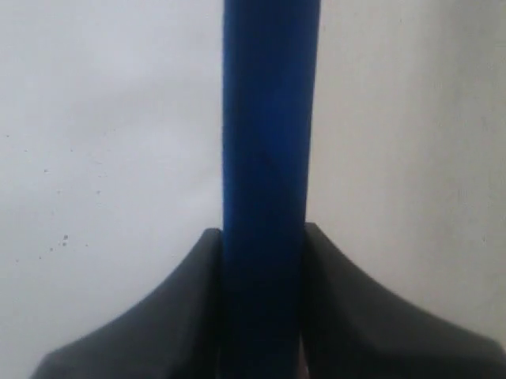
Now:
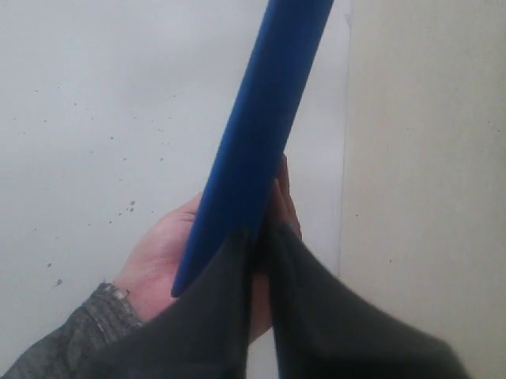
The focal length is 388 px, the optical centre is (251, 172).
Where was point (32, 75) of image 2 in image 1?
out of view
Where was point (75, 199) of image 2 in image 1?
[3, 235]
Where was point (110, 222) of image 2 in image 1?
[40, 258]
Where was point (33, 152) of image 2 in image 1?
out of view
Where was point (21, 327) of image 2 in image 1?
out of view
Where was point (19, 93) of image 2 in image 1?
out of view
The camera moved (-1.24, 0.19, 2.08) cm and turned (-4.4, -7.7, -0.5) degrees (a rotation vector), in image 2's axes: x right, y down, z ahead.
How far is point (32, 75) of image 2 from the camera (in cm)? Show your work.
Match in image 1: out of view, so can't triangulate
Depth ≈ 52.3 cm
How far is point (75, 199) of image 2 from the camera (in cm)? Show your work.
Match in image 1: (3, 235)
Lens distortion: small
Without the rotation = (3, 235) rotated by (4.4, 7.7, 0.5) degrees = (72, 200)
Shift in x = 72 - 75 = -3 px, too small to triangulate
Depth ≈ 51.3 cm
